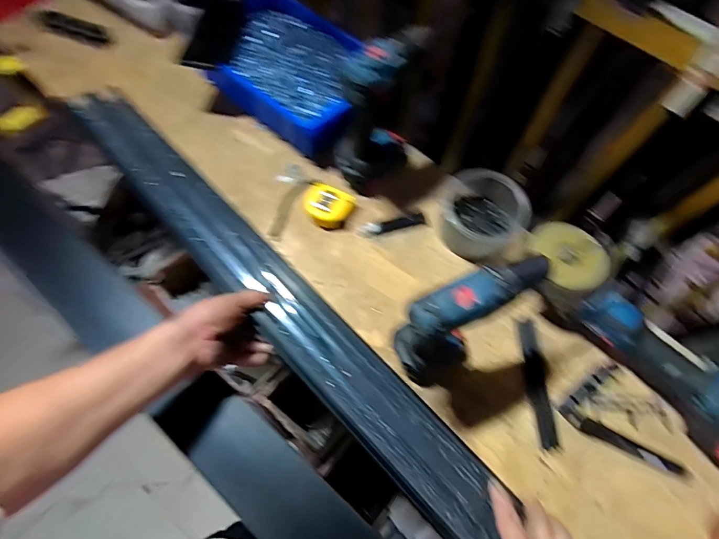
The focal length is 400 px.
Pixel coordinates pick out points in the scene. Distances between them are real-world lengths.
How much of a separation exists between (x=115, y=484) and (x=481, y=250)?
1.407 meters

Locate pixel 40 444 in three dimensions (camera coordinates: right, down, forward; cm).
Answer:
(-27.4, 15.0, 34.6)

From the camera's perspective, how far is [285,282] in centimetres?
57.4

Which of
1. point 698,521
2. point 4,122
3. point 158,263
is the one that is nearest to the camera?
point 698,521

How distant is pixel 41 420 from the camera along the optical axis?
34.7 cm

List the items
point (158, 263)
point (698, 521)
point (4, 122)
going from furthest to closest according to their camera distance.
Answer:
point (158, 263), point (4, 122), point (698, 521)

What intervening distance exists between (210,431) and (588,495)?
478 mm

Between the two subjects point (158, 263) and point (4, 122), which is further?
point (158, 263)

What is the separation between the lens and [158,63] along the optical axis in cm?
69.2

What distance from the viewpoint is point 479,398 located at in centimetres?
54.7

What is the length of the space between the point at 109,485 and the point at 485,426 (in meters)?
1.335

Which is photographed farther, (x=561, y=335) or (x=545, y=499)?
(x=561, y=335)

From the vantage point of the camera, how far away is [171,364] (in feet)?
1.392

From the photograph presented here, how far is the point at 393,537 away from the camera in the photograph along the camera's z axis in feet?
2.714

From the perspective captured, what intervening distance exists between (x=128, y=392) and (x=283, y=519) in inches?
10.52

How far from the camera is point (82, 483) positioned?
50.73 inches

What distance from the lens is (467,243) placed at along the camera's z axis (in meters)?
0.603

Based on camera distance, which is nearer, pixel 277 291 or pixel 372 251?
pixel 277 291

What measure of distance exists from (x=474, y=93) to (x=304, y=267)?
1.597ft

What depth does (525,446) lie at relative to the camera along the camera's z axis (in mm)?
523

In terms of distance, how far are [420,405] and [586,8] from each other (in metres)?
0.551

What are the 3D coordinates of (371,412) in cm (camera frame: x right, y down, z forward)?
(1.4, 17.4, 49.2)

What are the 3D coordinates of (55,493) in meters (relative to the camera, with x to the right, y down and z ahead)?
(-0.953, 0.701, 1.263)
